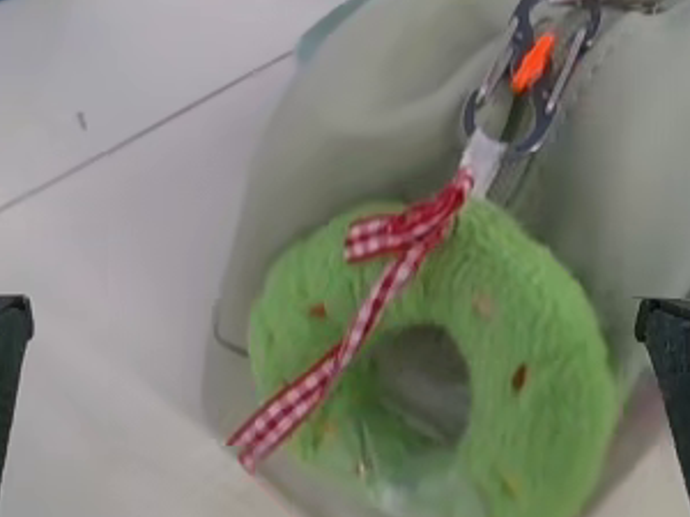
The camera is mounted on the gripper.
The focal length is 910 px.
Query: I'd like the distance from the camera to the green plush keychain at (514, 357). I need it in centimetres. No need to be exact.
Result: 14 cm
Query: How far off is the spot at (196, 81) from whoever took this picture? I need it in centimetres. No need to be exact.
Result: 36 cm
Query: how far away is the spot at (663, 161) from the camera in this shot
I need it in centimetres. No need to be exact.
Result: 15 cm
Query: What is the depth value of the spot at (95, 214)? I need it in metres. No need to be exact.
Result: 0.31 m
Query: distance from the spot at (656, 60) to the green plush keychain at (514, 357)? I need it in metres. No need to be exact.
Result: 0.05 m
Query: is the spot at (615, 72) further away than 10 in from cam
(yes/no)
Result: No
